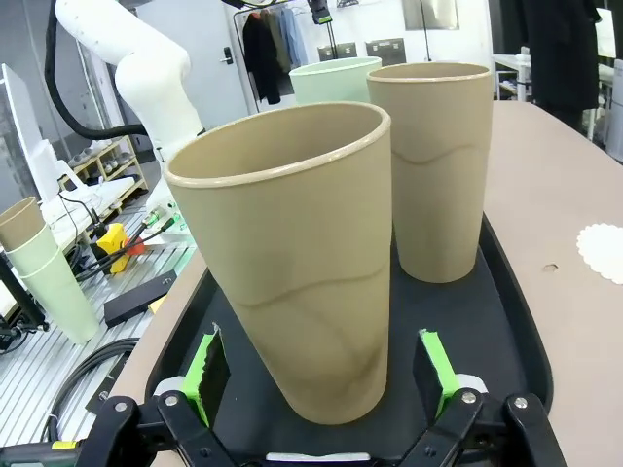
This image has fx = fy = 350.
Q: With x growing to the right, is centre_x minus the black tray at x=481, y=316's x greater than zero?
A: no
Q: If you push the black tray at x=481, y=316 toward the centre of the photo, on which side of it are you, right or left?
A: right
